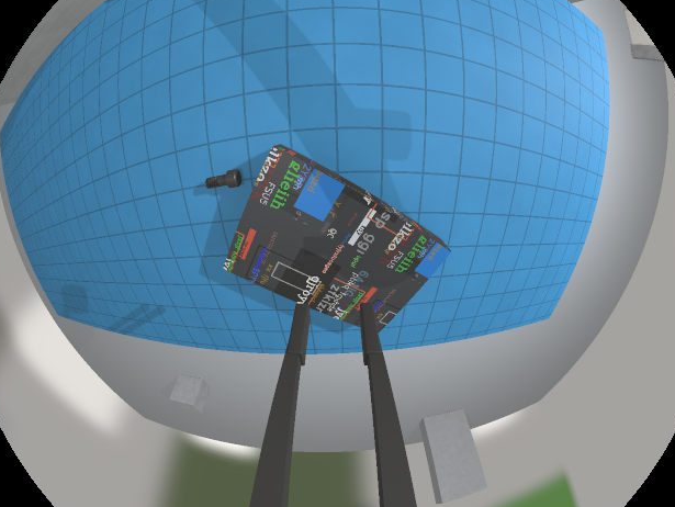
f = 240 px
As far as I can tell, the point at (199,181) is 22.2 centimeters from the camera.
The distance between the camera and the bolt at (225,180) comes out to 21.0 centimeters.
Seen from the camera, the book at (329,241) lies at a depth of 22.9 centimeters.
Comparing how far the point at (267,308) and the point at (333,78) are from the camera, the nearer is the point at (333,78).
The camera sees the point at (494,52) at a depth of 15.1 centimeters.
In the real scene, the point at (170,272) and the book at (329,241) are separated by 24.0 centimeters, point to point.
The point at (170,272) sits 27.9 centimeters from the camera.
